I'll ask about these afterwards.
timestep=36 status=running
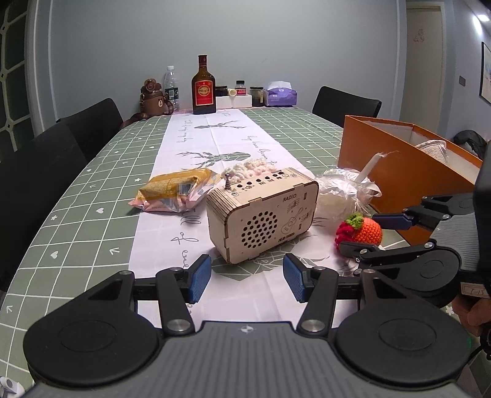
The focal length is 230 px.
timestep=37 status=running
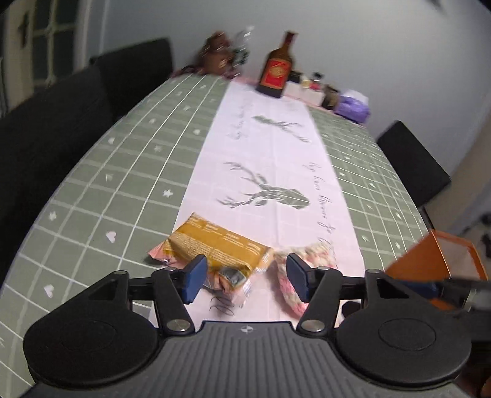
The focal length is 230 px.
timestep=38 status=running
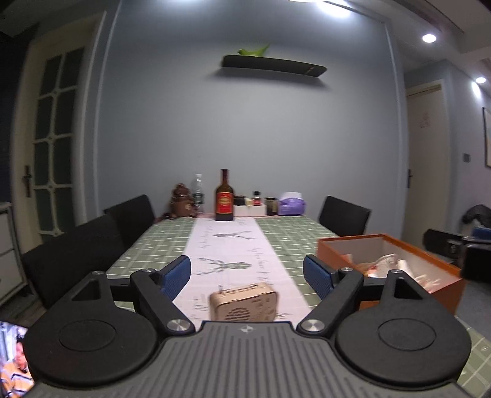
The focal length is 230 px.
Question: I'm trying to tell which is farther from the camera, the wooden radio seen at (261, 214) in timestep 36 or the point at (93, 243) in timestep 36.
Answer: The point at (93, 243) in timestep 36.

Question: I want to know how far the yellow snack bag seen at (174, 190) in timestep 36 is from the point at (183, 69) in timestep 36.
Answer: Approximately 35 in.

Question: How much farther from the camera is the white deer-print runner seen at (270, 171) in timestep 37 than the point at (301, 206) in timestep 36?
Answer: 7 in.

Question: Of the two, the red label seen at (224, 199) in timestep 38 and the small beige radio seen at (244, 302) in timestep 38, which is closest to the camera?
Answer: The small beige radio.

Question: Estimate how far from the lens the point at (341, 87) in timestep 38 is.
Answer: Approximately 49 in.

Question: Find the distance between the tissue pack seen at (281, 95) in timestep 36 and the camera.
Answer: Approximately 39 in.

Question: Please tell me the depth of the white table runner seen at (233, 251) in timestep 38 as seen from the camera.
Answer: Approximately 29 in.

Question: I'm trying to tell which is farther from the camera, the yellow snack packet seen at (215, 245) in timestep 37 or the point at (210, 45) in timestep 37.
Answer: The point at (210, 45) in timestep 37.

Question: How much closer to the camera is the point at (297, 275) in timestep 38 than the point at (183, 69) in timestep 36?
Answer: 13 in.

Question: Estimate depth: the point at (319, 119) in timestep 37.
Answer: Approximately 28 in.

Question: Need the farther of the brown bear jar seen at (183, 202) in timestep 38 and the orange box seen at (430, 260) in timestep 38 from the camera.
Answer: The brown bear jar.

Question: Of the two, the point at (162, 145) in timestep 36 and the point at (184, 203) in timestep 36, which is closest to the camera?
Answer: The point at (184, 203) in timestep 36.

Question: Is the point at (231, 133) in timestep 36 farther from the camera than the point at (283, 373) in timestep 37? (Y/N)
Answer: Y.

